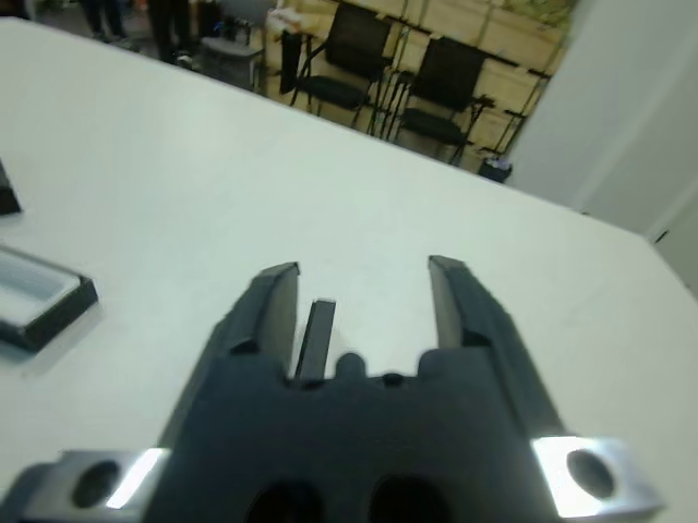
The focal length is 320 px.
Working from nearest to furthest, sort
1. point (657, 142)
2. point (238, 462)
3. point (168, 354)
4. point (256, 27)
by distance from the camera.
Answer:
point (238, 462) → point (168, 354) → point (657, 142) → point (256, 27)

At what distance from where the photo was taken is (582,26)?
2039mm

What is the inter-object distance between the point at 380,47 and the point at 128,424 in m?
2.961

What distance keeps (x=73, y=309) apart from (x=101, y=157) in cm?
22.7

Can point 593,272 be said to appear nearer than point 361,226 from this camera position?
No

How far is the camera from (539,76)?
2.480m

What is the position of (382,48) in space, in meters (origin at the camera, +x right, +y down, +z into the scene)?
(0.169, -1.768, 2.464)

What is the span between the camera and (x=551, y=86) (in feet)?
7.715

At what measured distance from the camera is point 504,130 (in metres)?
2.742

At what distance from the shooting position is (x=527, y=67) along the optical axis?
2470 millimetres

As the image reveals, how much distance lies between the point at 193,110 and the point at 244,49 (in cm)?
257.1

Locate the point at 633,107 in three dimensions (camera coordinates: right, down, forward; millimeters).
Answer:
(1770, -1119, 2051)

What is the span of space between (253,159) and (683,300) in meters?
0.653

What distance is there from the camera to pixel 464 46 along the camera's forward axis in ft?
7.629

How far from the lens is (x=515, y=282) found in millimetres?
375

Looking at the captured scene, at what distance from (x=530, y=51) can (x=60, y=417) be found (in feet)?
10.551

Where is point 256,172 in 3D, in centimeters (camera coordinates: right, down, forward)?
(-12.8, -13.3, 40.2)

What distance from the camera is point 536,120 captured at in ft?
8.177

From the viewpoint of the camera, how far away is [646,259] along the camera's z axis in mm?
546

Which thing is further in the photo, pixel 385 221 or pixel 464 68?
pixel 464 68

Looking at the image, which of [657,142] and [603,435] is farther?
[657,142]

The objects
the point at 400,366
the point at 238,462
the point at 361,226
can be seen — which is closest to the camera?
the point at 238,462

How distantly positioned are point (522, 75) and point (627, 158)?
995mm
